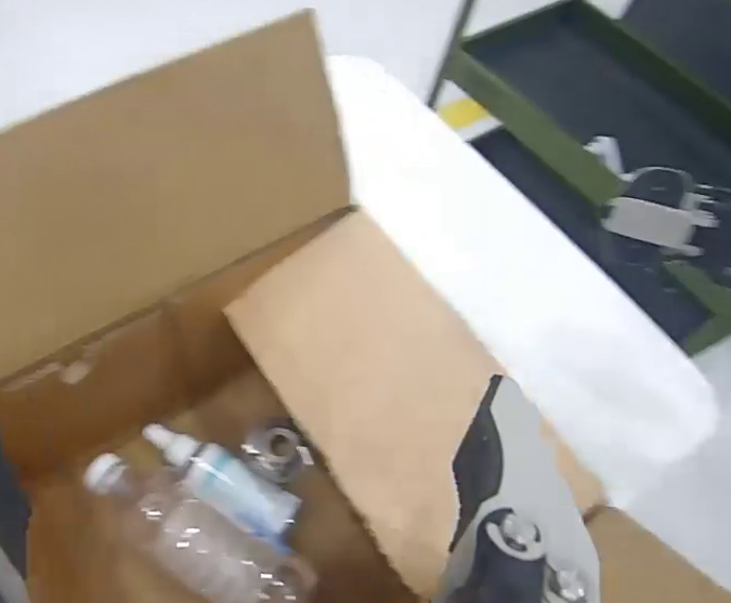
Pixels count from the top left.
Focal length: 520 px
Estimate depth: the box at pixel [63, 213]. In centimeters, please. Around 25.0 cm.
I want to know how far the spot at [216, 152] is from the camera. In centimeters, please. Around 30.6 cm.
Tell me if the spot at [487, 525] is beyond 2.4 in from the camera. Yes.
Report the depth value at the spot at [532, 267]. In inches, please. Around 23.4 in.
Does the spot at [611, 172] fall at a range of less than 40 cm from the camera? No.
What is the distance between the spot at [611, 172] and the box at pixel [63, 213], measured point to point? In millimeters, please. Around 869 mm.
